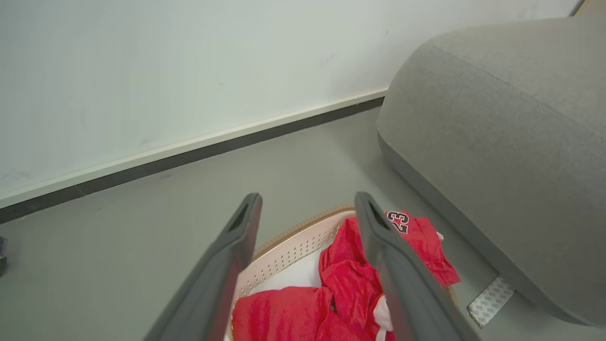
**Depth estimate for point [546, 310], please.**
About 0.382 m.

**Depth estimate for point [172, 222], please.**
About 0.514 m.

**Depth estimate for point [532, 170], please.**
About 0.321 m.

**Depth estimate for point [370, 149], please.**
About 0.704 m.

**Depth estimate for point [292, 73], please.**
About 0.593 m.

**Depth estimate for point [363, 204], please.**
About 0.095 m.

